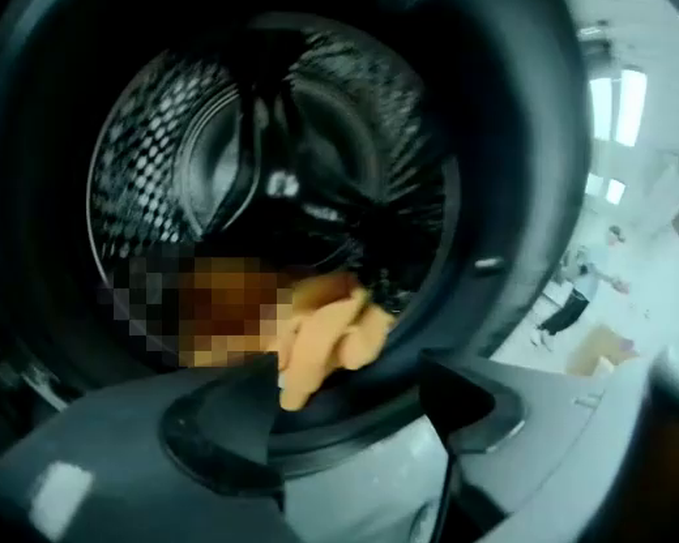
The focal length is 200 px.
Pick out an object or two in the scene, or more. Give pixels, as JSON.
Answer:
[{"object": "orange cloth", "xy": [324, 333]}]

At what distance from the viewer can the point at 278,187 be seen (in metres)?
0.454

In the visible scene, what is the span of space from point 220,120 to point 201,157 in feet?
0.285

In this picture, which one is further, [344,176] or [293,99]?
[344,176]

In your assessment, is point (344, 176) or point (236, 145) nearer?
point (236, 145)

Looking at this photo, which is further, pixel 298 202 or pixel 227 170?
pixel 298 202

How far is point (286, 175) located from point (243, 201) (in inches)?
4.79

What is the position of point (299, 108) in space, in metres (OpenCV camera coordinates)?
(-0.092, -0.355, 0.350)

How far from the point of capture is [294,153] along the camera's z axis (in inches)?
16.24

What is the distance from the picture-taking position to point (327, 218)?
0.534m

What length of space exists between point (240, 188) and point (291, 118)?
0.196 meters

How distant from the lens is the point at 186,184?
348mm

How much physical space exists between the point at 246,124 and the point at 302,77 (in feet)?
0.511

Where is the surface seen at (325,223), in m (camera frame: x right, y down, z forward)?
(-0.039, -0.134, 0.540)

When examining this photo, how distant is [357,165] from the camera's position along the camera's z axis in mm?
456

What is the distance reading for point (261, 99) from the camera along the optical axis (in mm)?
310

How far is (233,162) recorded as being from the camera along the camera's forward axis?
1.203 ft

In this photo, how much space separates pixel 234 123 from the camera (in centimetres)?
32.2
